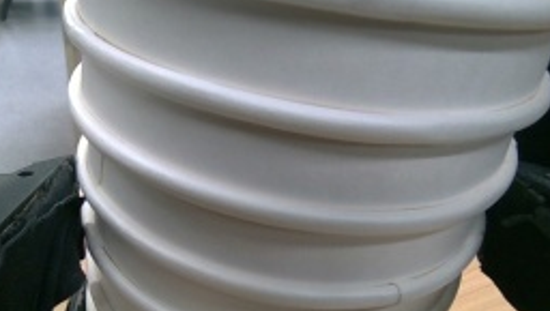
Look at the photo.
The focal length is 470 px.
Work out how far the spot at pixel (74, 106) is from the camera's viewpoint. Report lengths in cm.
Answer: 6.7 cm
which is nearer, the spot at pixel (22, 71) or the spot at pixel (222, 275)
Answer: the spot at pixel (222, 275)
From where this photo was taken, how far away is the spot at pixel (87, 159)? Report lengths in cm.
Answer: 7.1 cm
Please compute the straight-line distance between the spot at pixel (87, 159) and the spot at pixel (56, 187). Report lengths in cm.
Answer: 1.8 cm
